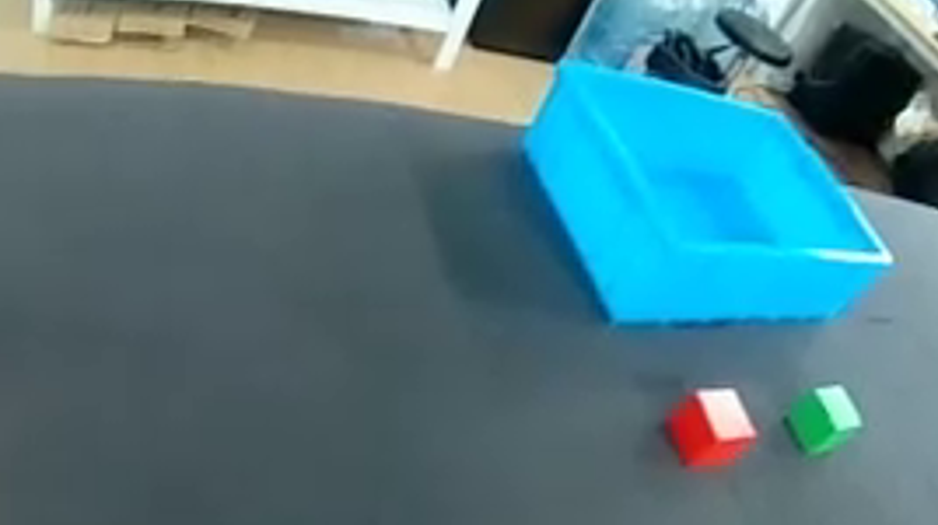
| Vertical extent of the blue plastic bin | 3 inches |
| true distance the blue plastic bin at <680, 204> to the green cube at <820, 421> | 8 inches |
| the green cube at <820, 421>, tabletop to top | 1 inch |
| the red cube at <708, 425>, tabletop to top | 1 inch |
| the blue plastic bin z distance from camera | 21 inches |
